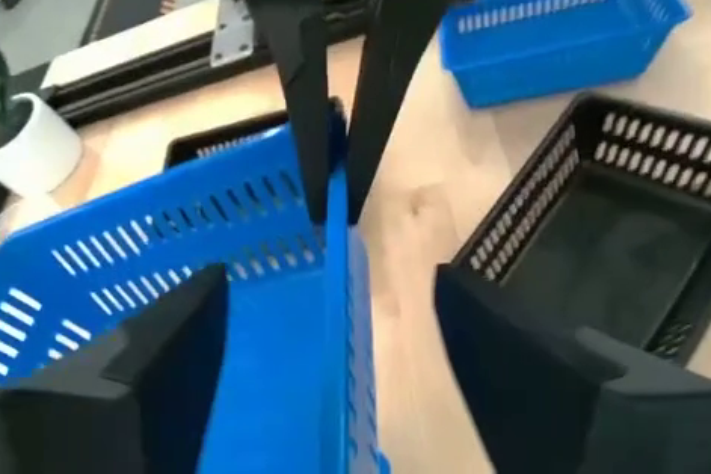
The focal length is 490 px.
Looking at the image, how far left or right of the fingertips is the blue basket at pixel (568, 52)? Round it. Should be 19 cm to the right.
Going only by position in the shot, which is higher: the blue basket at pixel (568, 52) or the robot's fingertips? The blue basket at pixel (568, 52) is higher in the shot.
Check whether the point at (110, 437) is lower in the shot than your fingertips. Yes.
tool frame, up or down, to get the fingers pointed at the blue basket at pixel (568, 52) Move the gripper up.
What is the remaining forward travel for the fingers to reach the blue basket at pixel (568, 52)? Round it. It's 26 cm.
